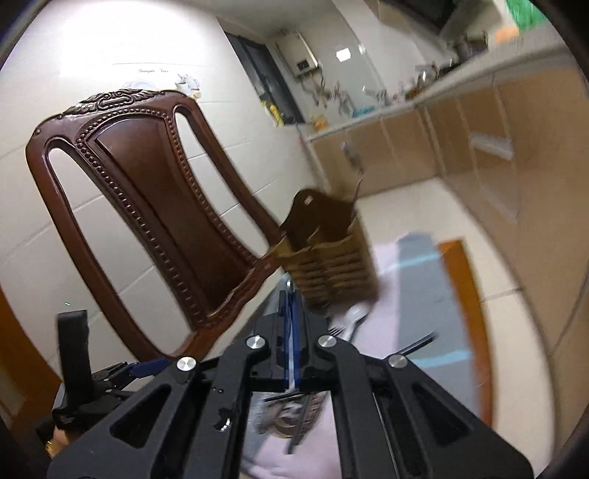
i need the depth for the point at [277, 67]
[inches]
I'd say 88.9 in.
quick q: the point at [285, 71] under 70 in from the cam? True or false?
False
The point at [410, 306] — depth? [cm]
It's roughly 29.2 cm from the lens.
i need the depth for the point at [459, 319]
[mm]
I'd estimate 220 mm.
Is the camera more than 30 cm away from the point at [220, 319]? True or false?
True
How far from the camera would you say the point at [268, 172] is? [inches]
About 55.4 in.
